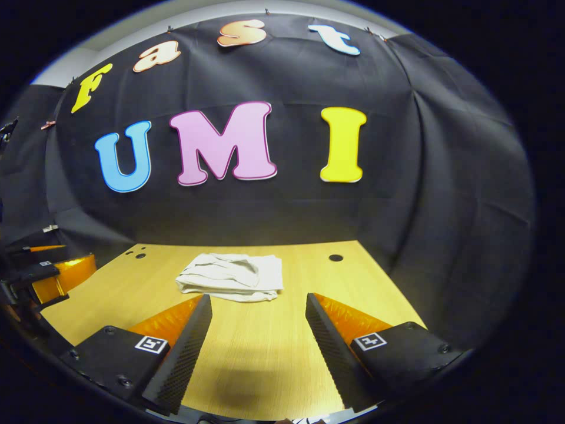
Input: From this vantage point, how far off is the point at (372, 176), in centimetres? Format: JSON
Output: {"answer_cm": 66.5}
Input: closer one? the point at (275, 272) / the point at (376, 174)
Format: JSON
Output: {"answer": "point at (275, 272)"}
Input: Which is nearer to the camera, would you say: the point at (386, 295) or the point at (309, 153)? Format: JSON
Output: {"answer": "point at (386, 295)"}
Input: Give me the depth of the point at (166, 135). Measure in centimetres. Format: JSON
Output: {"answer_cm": 54.5}
Input: If I'm looking through this camera, how far away is the point at (381, 126), in centimetres? Format: JSON
Output: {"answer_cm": 58.5}
Input: Determine the distance from the point at (372, 176) to the point at (376, 174). Measure in centimetres. Format: JSON
Output: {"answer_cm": 2.1}
